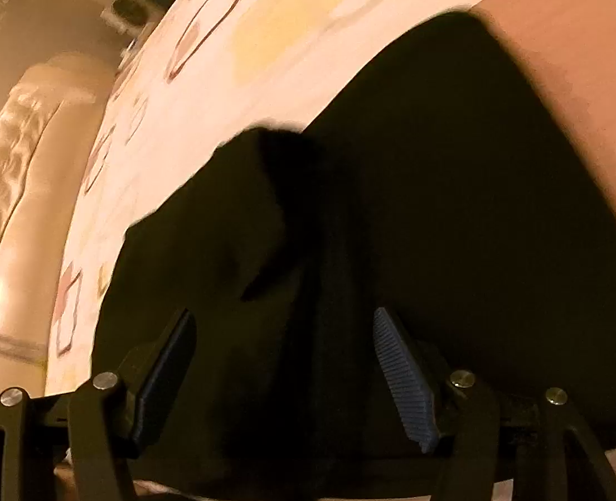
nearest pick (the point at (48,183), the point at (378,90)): The point at (378,90)
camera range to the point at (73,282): 31 inches
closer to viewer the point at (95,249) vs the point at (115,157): The point at (95,249)
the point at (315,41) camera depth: 10 inches
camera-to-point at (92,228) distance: 29 inches
